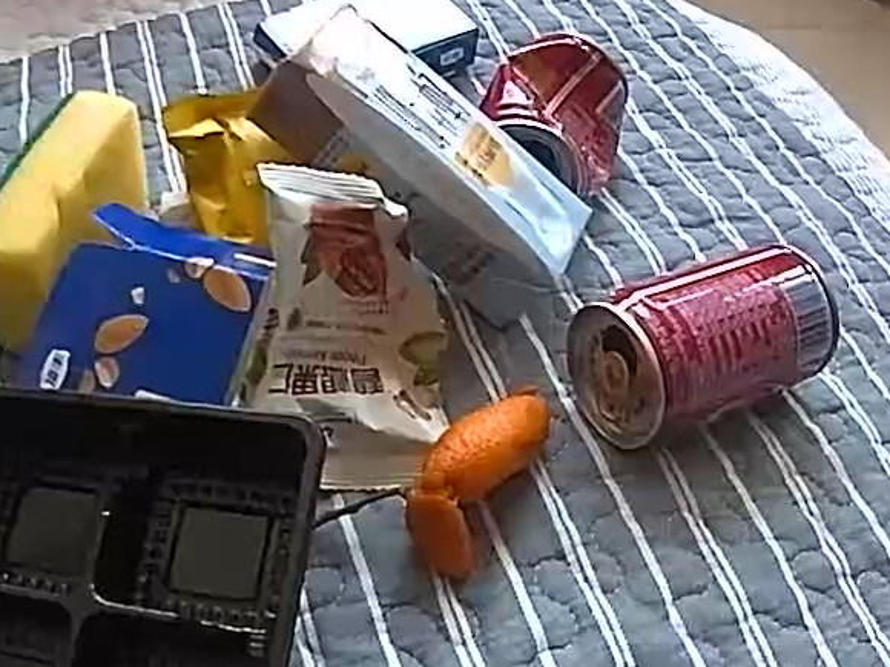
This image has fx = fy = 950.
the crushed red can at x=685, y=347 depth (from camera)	27.1 cm
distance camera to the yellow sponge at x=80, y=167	30.6 cm
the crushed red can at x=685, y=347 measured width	4.7 cm
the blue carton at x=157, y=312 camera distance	28.9 cm
